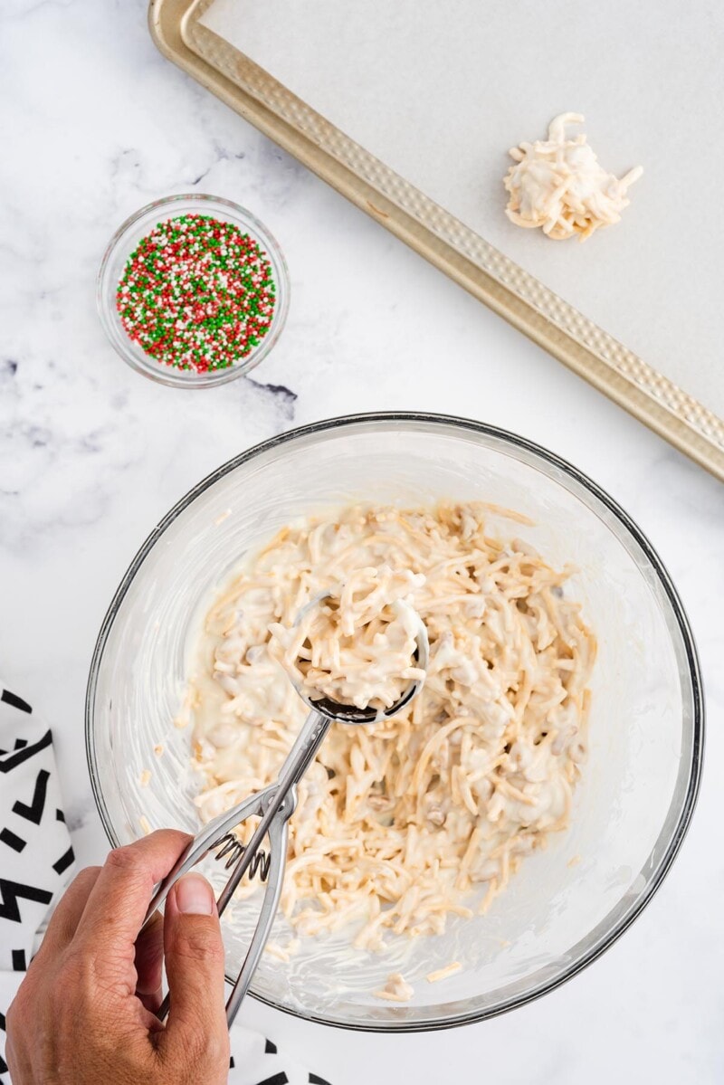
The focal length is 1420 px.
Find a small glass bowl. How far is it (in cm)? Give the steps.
Pixel: (128, 246)
Endpoints: (163, 383), (204, 196)
Apparent size = √((204 - 163)² + (383 - 196)²) = 191 px
True size ≈ 8.5 cm
Depth = focal length × true size / apparent size = 1420 × 8.5 / 191 = 63.2 cm
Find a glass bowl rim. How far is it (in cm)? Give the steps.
Pixel: (662, 581)
Endpoints: (245, 451), (632, 919)
Apparent size = √((632 - 245)² + (919 - 451)²) = 607 px
True size ≈ 23.5 cm
Depth = focal length × true size / apparent size = 1420 × 23.5 / 607 = 55.0 cm
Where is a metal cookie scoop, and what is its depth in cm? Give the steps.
Pixel: (273, 817)
Endpoints: (159, 1015), (410, 609)
Apparent size = √((410 - 159)² + (1015 - 609)²) = 477 px
True size ≈ 17.6 cm
Depth = focal length × true size / apparent size = 1420 × 17.6 / 477 = 52.4 cm
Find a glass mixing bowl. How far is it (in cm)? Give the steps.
Pixel: (620, 718)
Endpoints: (177, 506), (651, 896)
Apparent size = √((651 - 177)² + (896 - 506)²) = 614 px
True size ≈ 24.9 cm
Depth = focal length × true size / apparent size = 1420 × 24.9 / 614 = 57.6 cm
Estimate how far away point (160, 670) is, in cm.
59.5
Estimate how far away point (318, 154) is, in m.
0.617
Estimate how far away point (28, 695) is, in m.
0.637
